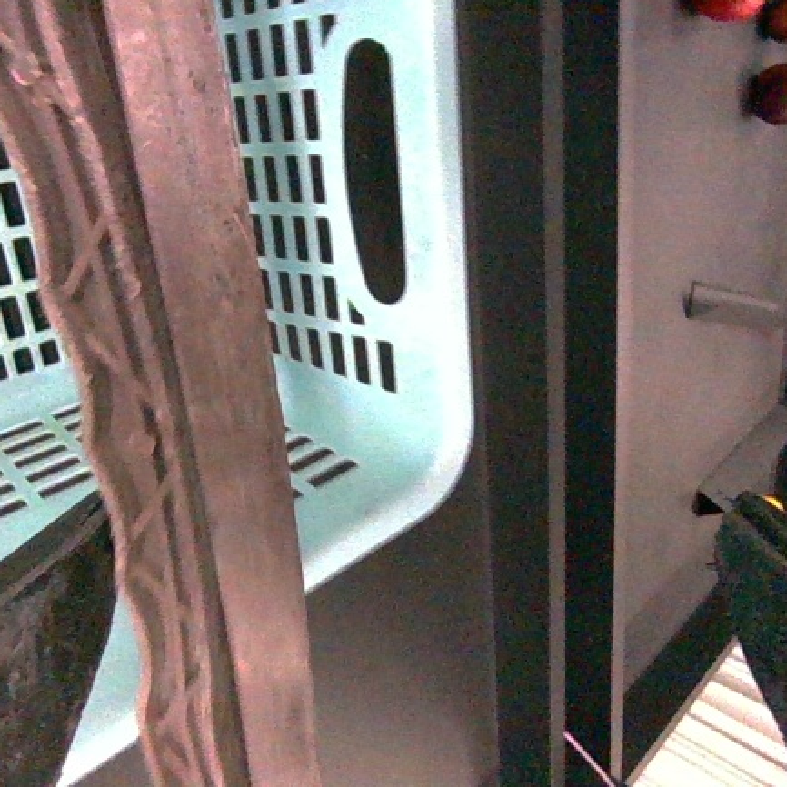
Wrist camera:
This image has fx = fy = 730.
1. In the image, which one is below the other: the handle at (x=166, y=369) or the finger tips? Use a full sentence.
The finger tips appear below the handle at (x=166, y=369) in the image.
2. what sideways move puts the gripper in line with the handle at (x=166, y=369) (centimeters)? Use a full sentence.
In the left-right direction, the handle at (x=166, y=369) is displaced from the claw by 3 centimetres to the left.
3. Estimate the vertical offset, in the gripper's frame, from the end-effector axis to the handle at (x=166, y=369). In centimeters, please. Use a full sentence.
To bring the jaws onto the handle at (x=166, y=369) vertically in the wrist view, the gripper should travel 2 centimetres up.
